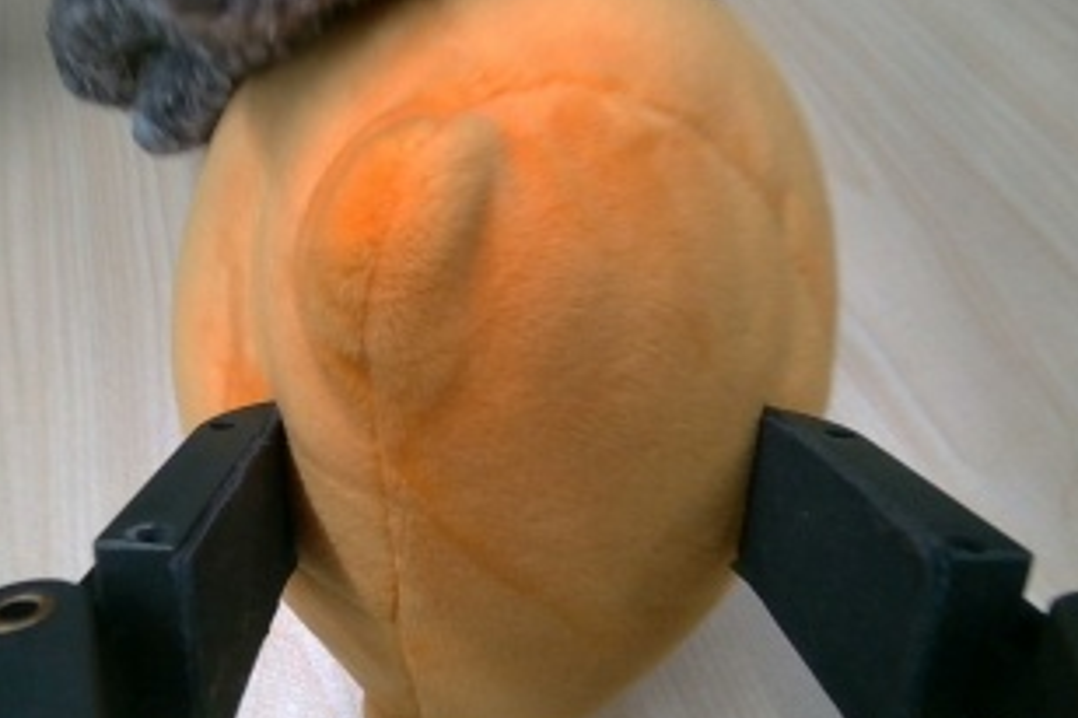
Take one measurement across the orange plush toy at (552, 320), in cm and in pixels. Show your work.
Real size ~ 7.2 cm
Opposite edges: (296, 459), (817, 178)
Apparent size = sqrt((817 - 296)**2 + (459 - 178)**2) = 592 px
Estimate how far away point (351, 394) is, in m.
0.075
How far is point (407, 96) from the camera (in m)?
0.086
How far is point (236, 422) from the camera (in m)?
0.089
